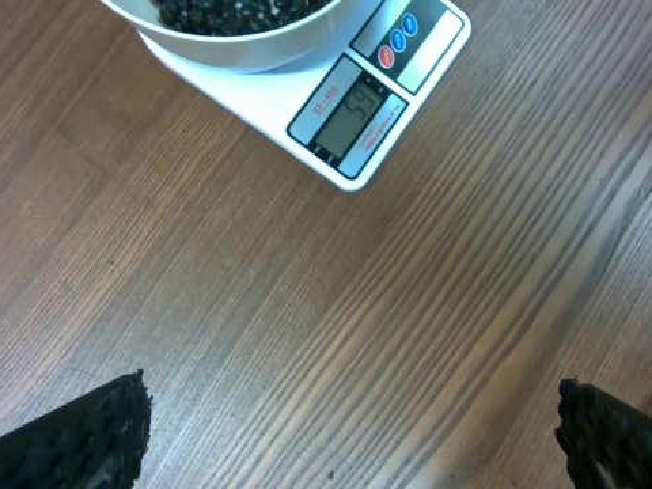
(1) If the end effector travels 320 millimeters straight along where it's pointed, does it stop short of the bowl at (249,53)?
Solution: No.
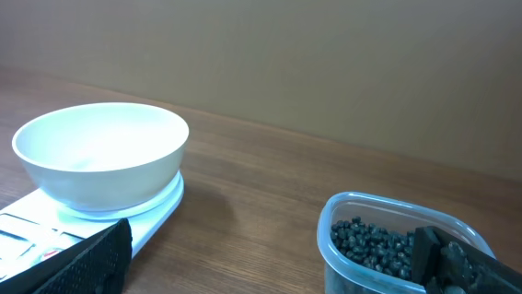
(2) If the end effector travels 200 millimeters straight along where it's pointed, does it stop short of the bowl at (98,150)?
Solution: Yes.
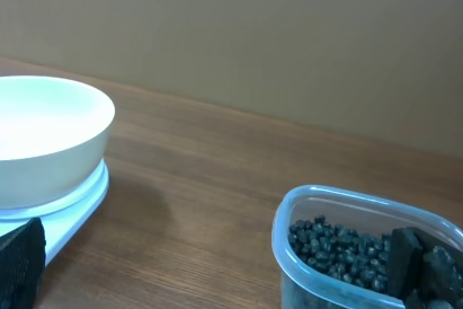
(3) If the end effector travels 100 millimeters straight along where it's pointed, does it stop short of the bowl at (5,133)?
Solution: Yes.
